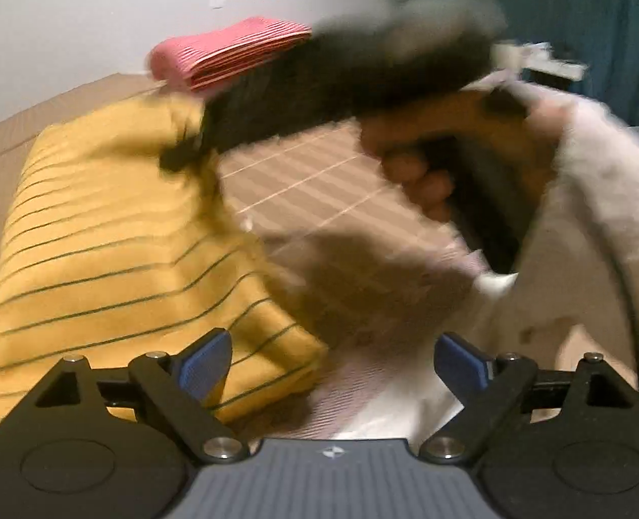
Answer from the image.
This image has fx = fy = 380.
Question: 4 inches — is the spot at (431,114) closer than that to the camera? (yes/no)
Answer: No.

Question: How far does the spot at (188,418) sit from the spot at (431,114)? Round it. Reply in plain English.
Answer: Around 6 inches.

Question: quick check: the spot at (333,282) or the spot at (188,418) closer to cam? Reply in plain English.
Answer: Pretty sure it's the spot at (188,418).

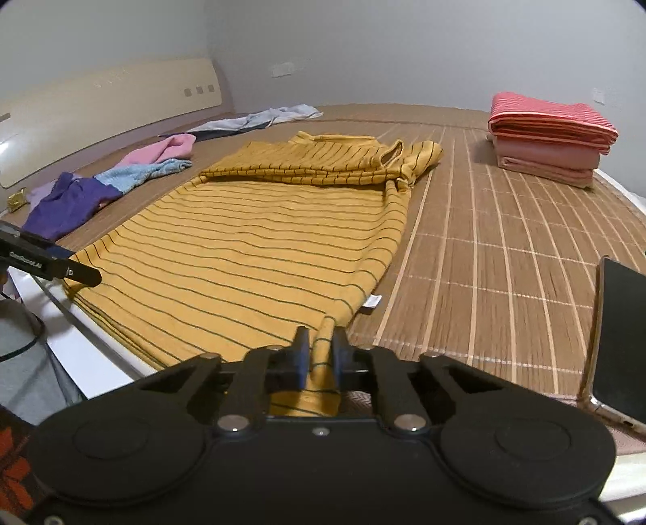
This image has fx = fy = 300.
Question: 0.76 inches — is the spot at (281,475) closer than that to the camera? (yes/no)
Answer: No.

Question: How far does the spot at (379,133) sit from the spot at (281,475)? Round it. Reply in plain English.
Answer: Around 29 inches.

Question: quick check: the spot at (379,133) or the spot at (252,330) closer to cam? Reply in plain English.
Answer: Pretty sure it's the spot at (252,330).

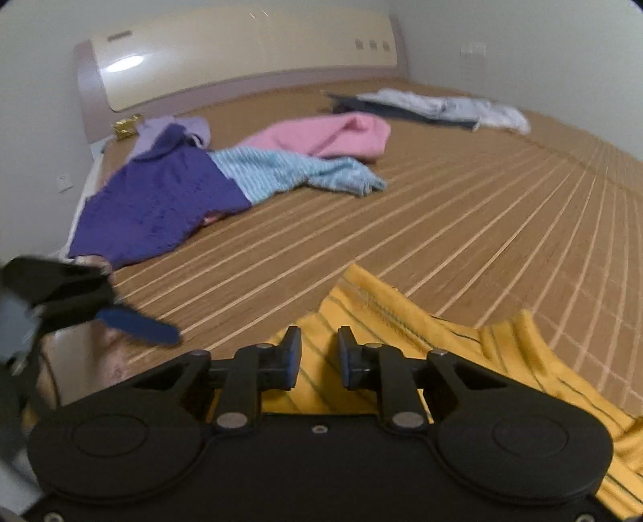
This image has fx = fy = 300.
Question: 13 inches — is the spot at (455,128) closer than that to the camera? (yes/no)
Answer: No.

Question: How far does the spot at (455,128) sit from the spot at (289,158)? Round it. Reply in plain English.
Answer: Around 18 inches.

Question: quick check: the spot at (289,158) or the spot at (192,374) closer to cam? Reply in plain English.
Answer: Pretty sure it's the spot at (192,374).

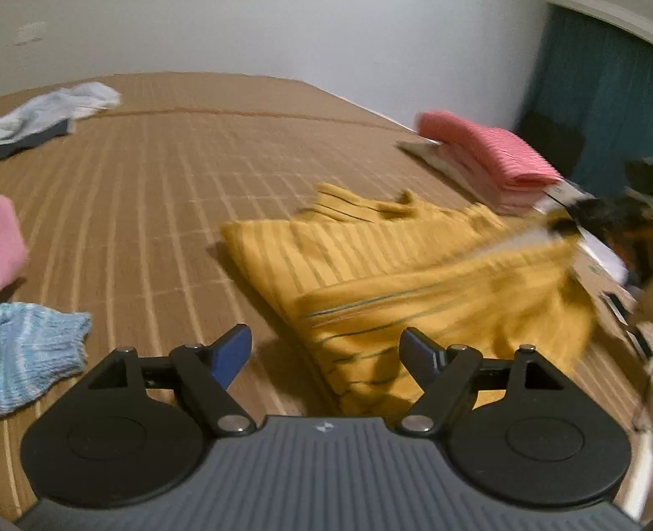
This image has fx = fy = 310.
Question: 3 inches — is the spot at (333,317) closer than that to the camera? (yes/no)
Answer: No.

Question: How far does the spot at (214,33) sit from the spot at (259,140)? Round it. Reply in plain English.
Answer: Around 46 inches.

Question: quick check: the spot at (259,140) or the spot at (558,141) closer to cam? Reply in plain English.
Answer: Pretty sure it's the spot at (259,140).

